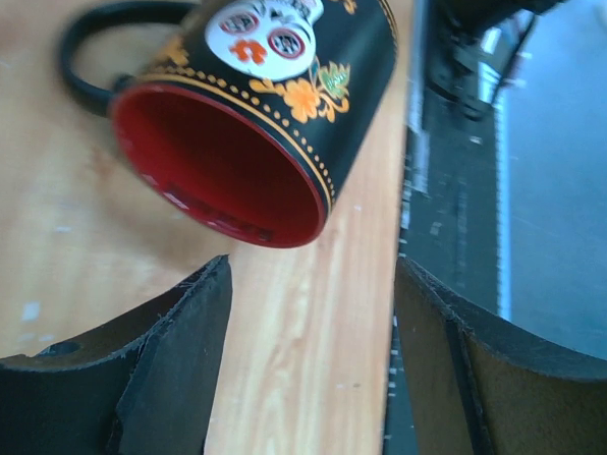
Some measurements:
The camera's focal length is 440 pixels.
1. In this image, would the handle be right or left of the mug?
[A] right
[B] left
[B]
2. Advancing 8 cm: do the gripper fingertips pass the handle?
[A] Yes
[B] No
[B]
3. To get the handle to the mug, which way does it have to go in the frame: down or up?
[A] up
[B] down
[B]
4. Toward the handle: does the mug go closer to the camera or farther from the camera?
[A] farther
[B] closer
[A]
